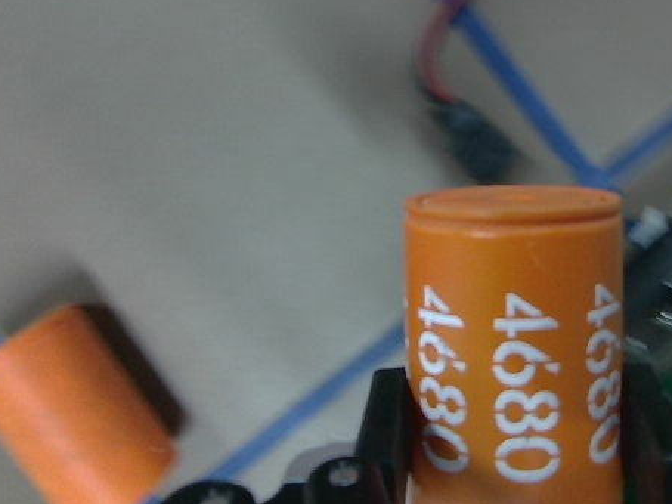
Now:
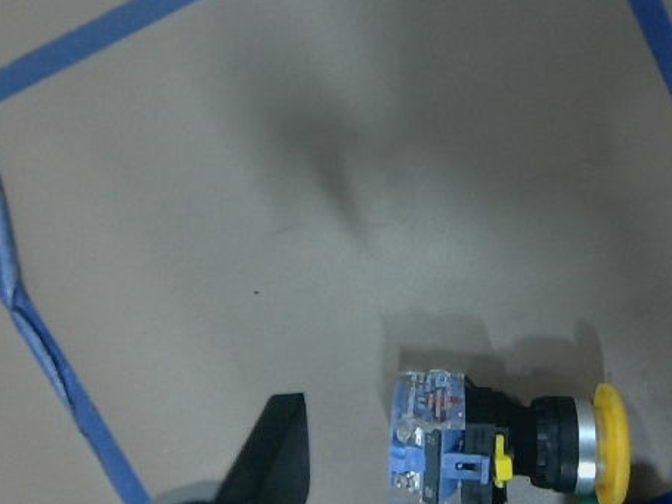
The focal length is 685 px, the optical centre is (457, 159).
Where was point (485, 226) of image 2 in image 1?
out of view
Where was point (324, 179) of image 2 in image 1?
out of view
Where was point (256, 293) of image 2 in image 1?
out of view
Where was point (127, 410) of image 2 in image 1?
out of view
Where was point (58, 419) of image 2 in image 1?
out of view
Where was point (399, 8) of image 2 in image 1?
out of view
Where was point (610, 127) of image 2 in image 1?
out of view
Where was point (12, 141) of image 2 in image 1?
out of view
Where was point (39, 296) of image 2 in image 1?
out of view
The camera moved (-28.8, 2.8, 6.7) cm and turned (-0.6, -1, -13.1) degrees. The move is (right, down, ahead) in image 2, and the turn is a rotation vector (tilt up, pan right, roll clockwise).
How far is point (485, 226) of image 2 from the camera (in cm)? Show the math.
In image 1: out of view, so can't triangulate
Depth ≈ 23.2 cm
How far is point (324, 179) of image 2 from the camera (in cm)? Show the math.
In image 1: out of view, so can't triangulate
Depth ≈ 23.0 cm
